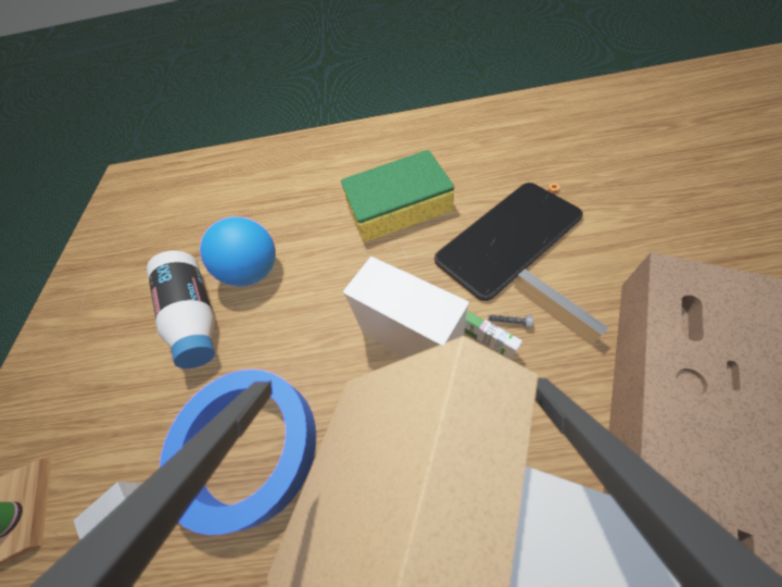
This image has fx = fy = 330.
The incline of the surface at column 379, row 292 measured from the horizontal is 0 degrees.
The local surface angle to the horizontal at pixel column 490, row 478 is 31 degrees.
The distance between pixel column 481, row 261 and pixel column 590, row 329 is 10.3 centimeters.
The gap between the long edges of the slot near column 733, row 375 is 0.6 centimeters.
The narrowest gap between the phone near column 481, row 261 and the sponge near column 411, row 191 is 3.0 centimeters.
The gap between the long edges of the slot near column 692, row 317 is 1.2 centimeters.
